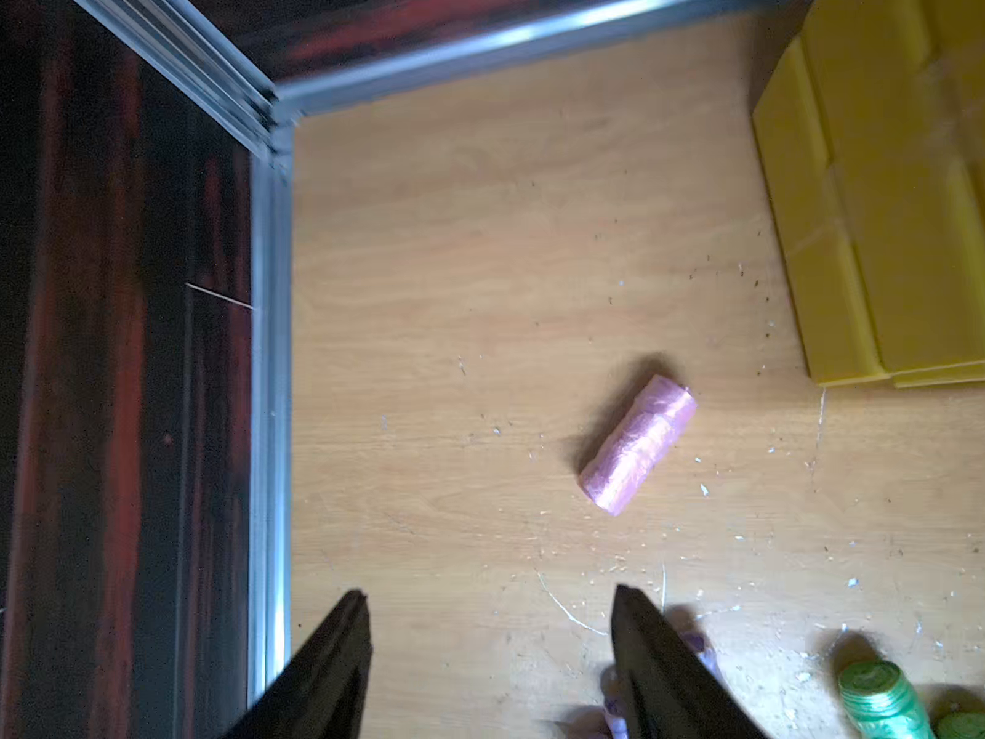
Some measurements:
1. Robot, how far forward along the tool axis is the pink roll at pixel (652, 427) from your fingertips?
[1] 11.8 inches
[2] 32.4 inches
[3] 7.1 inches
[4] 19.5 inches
[3]
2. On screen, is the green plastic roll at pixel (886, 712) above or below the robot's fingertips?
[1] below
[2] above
[1]
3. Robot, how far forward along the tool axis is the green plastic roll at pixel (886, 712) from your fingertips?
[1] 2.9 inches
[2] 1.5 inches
[1]
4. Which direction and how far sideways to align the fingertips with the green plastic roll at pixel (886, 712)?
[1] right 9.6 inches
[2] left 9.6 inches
[1]
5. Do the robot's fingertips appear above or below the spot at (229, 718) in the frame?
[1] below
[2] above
[2]
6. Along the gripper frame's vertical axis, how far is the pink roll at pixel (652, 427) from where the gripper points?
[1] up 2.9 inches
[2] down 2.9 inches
[2]
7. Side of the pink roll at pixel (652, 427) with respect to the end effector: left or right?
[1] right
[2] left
[1]
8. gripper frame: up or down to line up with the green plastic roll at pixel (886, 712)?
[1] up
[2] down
[2]
